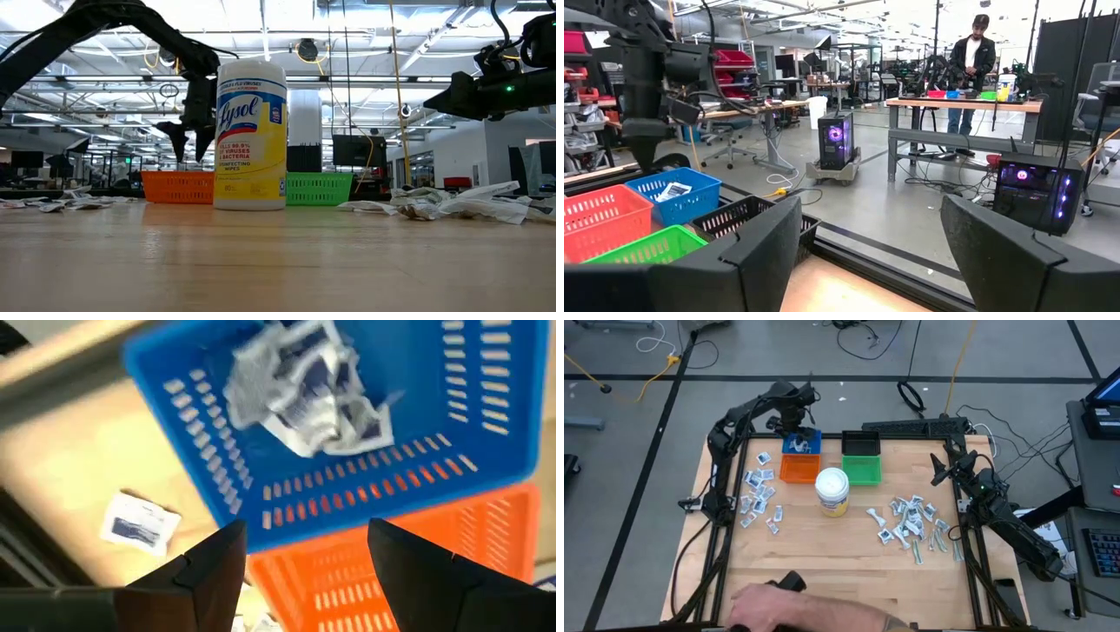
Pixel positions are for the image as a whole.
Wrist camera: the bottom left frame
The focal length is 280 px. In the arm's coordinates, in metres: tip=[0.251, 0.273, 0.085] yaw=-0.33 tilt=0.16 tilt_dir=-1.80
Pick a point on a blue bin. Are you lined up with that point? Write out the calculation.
Blue bin: at (209, 472)
Where the gripper would land: (294, 449)
Error right in the image ≈ -0.044 m
Error up in the image ≈ 0.006 m, after correcting for the viewing angle (in raw pixels, the point is below the landing spot)
Image right, in the arm's axes = (cos(yaw), sin(yaw)) = (cos(-0.33), sin(-0.33)) = (0.946, -0.324)
Image up, in the arm's axes = (-sin(yaw), cos(yaw)) = (0.324, 0.946)
Move = error right × image right + error up × image up = -0.044 × (0.946, -0.324) + 0.006 × (0.324, 0.946) = (-0.040, 0.020) m
Goal = tip + move = (0.251, 0.273) + (-0.040, 0.020) = (0.211, 0.293) m
Length of the move = √((-0.040)² + 0.020²) = 0.045 m
Lined up (within 0.02 m)? 0.045 ≥ 0.02, so no
